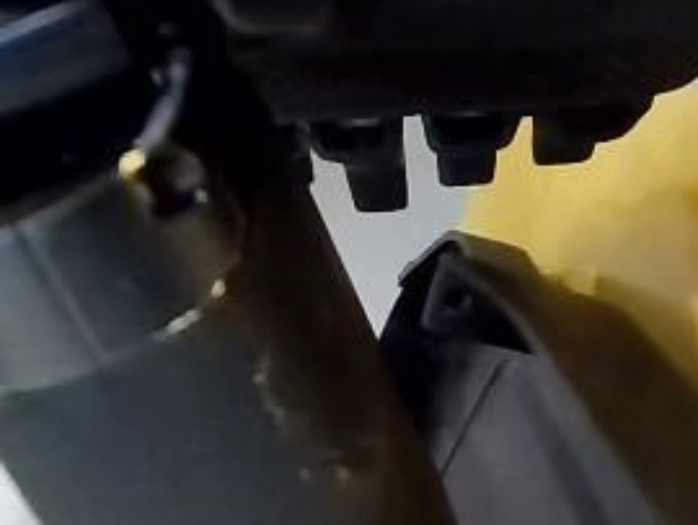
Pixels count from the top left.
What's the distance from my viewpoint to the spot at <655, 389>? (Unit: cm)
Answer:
roughly 13.7 cm
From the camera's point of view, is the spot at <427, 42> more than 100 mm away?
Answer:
no
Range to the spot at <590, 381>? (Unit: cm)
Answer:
roughly 13.7 cm
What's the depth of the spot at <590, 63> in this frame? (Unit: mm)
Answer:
roughly 68 mm
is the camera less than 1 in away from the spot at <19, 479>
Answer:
no
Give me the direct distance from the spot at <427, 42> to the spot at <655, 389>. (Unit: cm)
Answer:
roughly 9.7 cm
